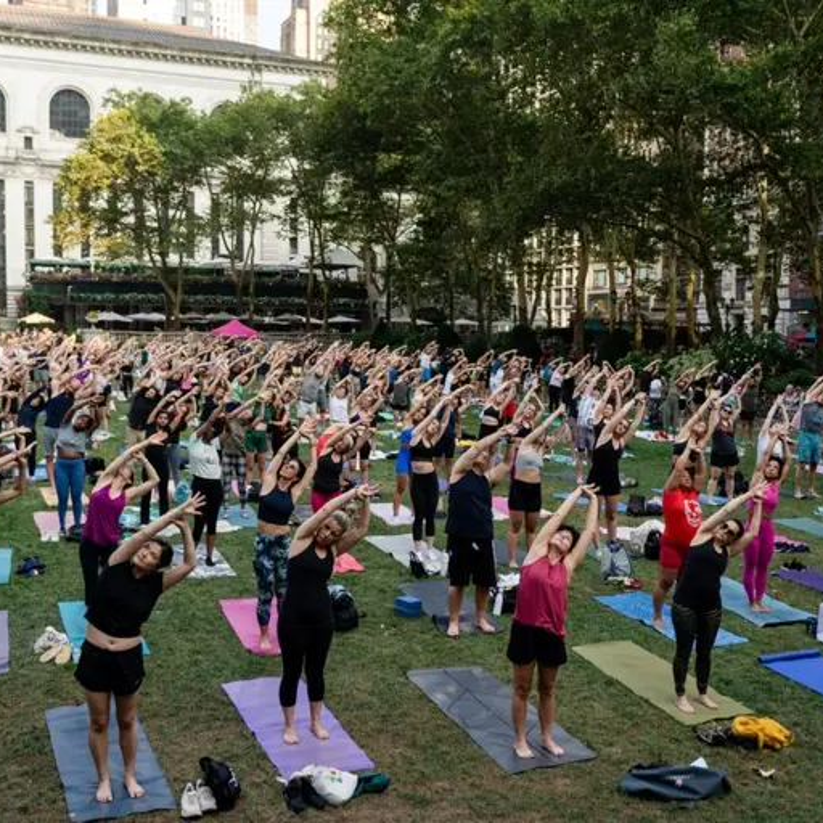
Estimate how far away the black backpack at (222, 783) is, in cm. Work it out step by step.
Edge pixels: (206, 756), (233, 808)
Real span ≈ 36.4 cm
Span in the image = √((233 − 206)² + (808 − 756)²) = 59 px
Focal length ≈ 970 px
Distance = focal length × real span / span in the image = 970 × 36.4 / 59 = 598.4 cm
